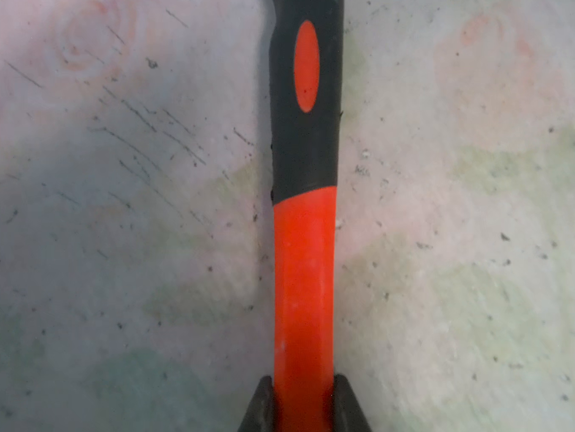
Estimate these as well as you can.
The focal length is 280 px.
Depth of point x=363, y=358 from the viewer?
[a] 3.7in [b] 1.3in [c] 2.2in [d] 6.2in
[a] 3.7in
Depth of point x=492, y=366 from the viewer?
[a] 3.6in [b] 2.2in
[a] 3.6in
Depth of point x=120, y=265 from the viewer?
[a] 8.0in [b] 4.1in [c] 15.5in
[b] 4.1in
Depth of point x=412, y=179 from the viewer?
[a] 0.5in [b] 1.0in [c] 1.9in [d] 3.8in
[d] 3.8in
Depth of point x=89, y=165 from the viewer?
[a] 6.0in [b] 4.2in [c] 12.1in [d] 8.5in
[b] 4.2in
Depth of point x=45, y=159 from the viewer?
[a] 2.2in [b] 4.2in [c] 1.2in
[b] 4.2in
